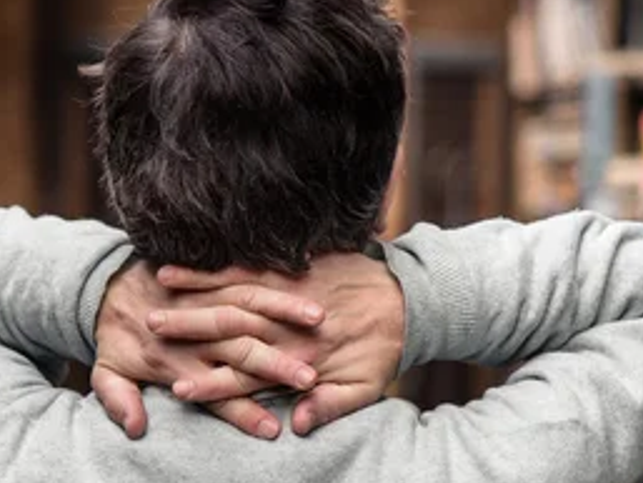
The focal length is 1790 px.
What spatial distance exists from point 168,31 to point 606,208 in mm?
3391

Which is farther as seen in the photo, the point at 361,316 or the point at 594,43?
the point at 594,43

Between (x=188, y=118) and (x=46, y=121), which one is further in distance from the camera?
(x=46, y=121)

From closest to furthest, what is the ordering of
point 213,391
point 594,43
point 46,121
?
1. point 213,391
2. point 594,43
3. point 46,121

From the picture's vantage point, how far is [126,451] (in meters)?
1.11

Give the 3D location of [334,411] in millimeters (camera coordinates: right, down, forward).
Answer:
(8, 106, 1120)

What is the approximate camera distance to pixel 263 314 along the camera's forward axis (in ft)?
3.69

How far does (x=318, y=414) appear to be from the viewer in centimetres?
111

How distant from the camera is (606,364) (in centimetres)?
115

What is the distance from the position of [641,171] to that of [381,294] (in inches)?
117

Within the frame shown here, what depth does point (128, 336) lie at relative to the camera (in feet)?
3.81

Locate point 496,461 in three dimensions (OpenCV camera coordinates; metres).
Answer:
(0.11, 0.13, 1.10)

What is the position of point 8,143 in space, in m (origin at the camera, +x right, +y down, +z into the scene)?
(-1.08, -0.34, 6.20)

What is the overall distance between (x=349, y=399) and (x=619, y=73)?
133 inches

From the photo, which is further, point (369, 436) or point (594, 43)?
point (594, 43)

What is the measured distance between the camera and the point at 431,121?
6355 mm

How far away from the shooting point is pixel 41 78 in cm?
624

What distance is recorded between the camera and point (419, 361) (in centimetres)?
120

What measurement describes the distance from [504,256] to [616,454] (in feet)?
0.52

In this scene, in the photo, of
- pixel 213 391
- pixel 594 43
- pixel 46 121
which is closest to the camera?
pixel 213 391

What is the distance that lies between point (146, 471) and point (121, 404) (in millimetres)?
48

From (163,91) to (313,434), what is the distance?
233 mm

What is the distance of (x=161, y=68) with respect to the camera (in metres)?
1.12
